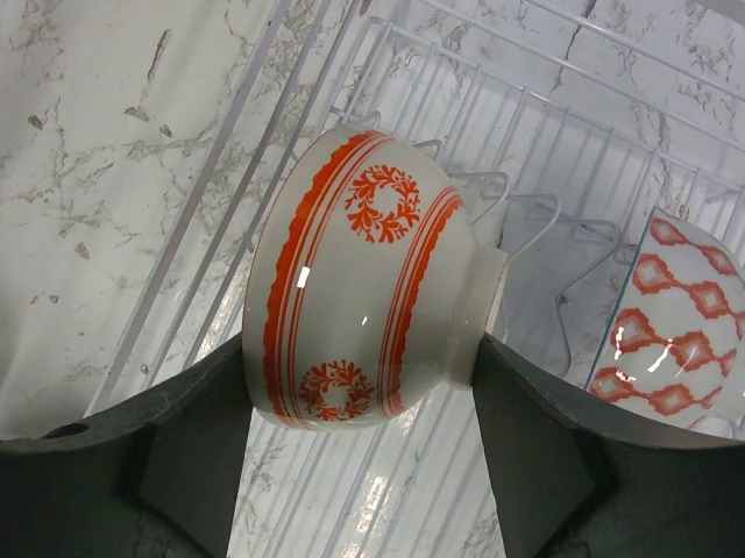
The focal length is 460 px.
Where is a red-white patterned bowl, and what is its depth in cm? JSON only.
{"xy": [374, 293], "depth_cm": 12.3}
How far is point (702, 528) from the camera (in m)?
0.050
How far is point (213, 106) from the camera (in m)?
0.285
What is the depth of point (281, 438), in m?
0.279
